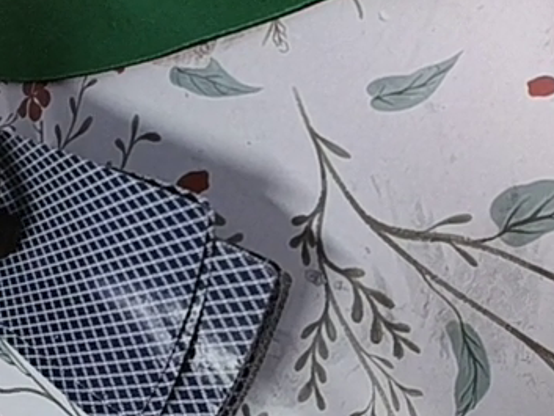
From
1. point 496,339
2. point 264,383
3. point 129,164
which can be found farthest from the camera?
point 129,164

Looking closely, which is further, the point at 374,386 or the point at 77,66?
the point at 77,66

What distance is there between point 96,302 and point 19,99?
101mm

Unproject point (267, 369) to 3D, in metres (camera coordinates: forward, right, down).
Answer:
(0.142, -0.002, 0.044)

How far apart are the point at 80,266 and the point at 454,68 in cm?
11.3

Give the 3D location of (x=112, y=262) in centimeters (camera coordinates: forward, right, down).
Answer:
(13.7, -4.4, 1.4)

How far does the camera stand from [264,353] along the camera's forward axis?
14.3cm

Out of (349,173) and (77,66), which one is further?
(77,66)

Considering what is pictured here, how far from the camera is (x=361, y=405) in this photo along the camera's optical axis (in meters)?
0.131

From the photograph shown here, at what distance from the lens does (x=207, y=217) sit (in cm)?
13.0

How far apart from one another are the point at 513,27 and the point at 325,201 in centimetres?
6.8

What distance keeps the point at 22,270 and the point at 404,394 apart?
118 millimetres

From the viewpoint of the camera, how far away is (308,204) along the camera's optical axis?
14.2 cm

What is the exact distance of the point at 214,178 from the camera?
0.505ft

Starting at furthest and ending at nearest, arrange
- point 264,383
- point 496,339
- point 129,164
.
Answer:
point 129,164
point 264,383
point 496,339

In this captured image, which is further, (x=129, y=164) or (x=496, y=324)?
(x=129, y=164)

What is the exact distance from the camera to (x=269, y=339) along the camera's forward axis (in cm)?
13.9

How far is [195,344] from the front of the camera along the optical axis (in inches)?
4.91

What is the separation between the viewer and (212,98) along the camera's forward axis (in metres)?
0.156

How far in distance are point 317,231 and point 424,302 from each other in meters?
0.033

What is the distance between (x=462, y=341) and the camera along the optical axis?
4.86 inches

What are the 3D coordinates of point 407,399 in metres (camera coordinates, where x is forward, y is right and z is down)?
(0.127, 0.033, 0.048)

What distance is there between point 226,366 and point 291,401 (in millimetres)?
27
